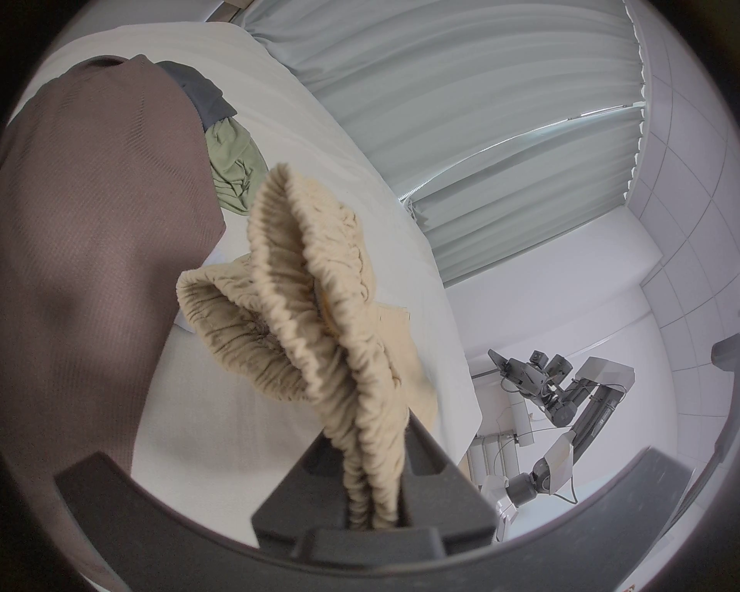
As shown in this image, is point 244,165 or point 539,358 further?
point 539,358

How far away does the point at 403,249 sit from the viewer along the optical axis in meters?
0.772

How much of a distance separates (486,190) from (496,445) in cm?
259.1

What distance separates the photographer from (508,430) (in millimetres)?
1877

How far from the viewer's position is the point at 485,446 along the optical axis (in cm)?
175.9

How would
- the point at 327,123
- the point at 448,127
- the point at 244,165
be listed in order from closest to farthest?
the point at 244,165
the point at 327,123
the point at 448,127

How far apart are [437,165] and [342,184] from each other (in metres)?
0.960

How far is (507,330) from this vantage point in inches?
73.76

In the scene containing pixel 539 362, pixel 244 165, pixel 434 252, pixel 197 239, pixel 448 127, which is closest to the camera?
pixel 197 239

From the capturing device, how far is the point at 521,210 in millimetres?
1406

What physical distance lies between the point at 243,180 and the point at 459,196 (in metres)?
1.487

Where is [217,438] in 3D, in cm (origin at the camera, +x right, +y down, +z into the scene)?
(-11.5, 10.7, 10.7)

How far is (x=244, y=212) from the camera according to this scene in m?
0.201

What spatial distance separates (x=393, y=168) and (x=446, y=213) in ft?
1.895

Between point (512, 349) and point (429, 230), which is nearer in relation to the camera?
point (429, 230)

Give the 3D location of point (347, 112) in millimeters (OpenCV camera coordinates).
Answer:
(-120, -963, 809)

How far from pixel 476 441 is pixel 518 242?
2322 mm

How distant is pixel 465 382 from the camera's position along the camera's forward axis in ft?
2.872

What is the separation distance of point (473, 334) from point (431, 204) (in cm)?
146.3

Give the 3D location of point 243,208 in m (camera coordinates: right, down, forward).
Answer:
(-0.145, -0.101, 0.194)

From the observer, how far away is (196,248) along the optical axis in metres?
0.129

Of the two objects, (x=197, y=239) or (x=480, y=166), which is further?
(x=480, y=166)

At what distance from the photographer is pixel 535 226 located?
155.3 centimetres
